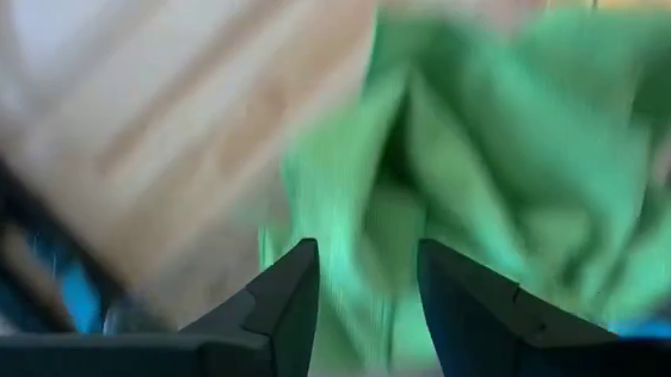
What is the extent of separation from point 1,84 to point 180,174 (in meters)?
0.162

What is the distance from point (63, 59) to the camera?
301mm

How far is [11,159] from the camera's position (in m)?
0.301

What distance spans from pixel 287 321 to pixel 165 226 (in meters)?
0.261

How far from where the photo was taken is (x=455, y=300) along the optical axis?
0.080 metres

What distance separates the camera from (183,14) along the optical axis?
11.74 inches

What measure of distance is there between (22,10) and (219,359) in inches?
15.23

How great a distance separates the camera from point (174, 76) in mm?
298

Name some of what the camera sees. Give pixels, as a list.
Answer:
- crumpled lime green towel [486, 172]

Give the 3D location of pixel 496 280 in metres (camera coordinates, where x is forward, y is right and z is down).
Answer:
(0.078, 0.032, 0.019)

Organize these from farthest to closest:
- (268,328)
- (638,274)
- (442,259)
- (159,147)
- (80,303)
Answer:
(159,147)
(80,303)
(638,274)
(442,259)
(268,328)

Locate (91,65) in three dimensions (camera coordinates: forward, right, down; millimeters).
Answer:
(300, -191, -97)

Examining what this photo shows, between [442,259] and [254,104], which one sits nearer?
[442,259]

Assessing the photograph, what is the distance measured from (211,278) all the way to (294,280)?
0.242 metres

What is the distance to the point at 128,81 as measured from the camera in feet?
0.981

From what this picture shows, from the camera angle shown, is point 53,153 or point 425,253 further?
point 53,153

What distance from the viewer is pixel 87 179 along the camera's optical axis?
29.9cm

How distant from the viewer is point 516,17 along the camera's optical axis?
291 mm
